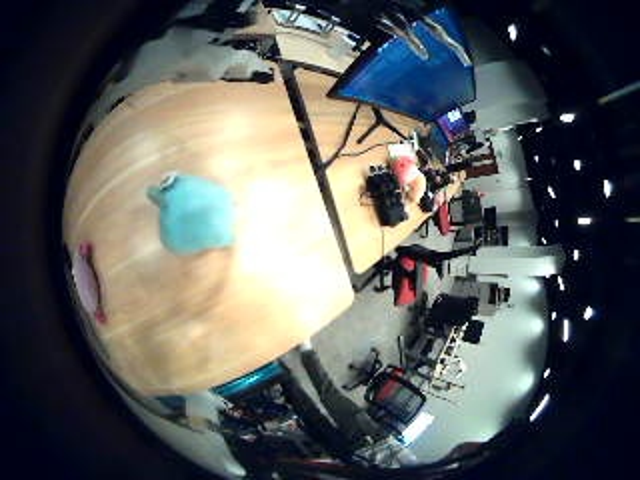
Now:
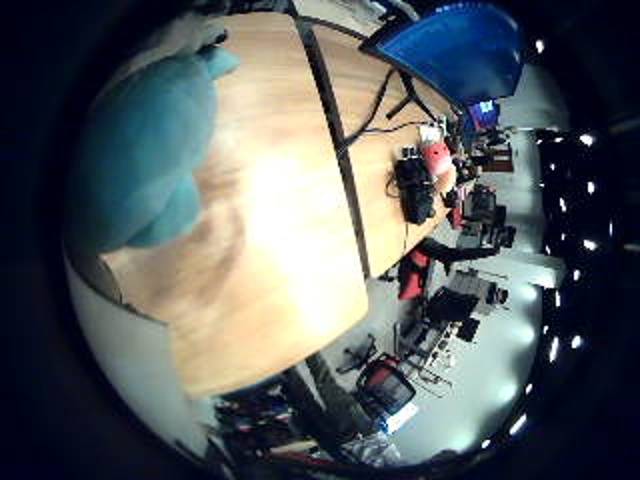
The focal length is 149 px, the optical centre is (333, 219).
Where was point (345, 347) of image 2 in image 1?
[348, 362]
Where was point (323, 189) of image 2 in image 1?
[306, 200]
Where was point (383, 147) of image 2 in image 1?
[355, 166]
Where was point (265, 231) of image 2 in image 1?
[267, 229]
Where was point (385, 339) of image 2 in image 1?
[389, 352]
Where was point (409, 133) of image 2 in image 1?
[378, 152]
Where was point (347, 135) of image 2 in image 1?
[324, 160]
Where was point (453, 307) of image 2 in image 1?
[453, 309]
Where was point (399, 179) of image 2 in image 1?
[370, 190]
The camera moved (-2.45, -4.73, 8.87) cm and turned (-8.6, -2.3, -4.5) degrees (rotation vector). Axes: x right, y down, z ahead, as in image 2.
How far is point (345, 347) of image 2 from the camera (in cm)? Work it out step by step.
Same point in image 1: (348, 362)
Lens distortion: too large to triangulate
Depth by eye: about 132.7 cm
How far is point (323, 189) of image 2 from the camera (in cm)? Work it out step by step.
Same point in image 1: (306, 200)
Lens distortion: small
Corrected for the turn = (306, 200) rotated by (8.6, 2.3, 4.5) degrees = (314, 175)
Disparity in y = 175 - 189 = -14 px
Pixels from centre = 175 - 219 = -44 px
Depth = (focal length * move down - pixels from centre * move ahead) / disparity = (149 * (-4.73) - (-44) * 8.87) / (-14) = (-704.77 - (-390.28)) / (-14) = -314.49 / (-14) = 22.5 cm
